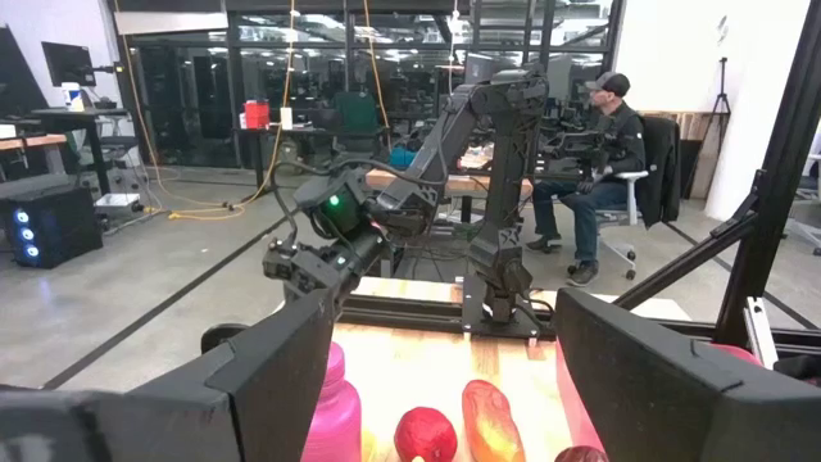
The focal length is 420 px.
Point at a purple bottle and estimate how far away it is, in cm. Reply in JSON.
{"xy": [335, 435], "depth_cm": 35.1}
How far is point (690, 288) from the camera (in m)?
2.593
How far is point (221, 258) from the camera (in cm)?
304.7
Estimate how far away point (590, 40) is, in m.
4.033
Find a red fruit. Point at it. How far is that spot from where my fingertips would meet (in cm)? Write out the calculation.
Where the fingertips would meet: pixel (451, 307), depth: about 11.0 cm
Red fruit: pixel (426, 434), depth: about 42.6 cm
Forward = object depth - fingertip depth = 42.6 - 11.0 = 31.6 cm
Right of the fingertips: about 0.4 cm
Down from the fingertips: about 18.6 cm
Total distance = sqrt(forward^2 + right^2 + down^2) = sqrt(31.6^2 + 0.4^2 + 18.6^2) = 36.7 cm
